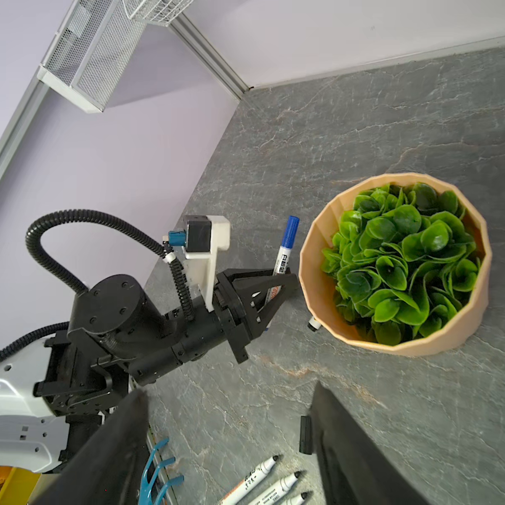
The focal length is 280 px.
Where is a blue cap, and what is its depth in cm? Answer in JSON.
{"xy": [293, 221], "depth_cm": 32.7}
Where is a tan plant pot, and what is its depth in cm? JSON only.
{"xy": [315, 283], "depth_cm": 27.5}
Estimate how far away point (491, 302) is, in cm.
25.7
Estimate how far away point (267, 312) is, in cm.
31.4
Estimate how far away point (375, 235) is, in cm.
22.6
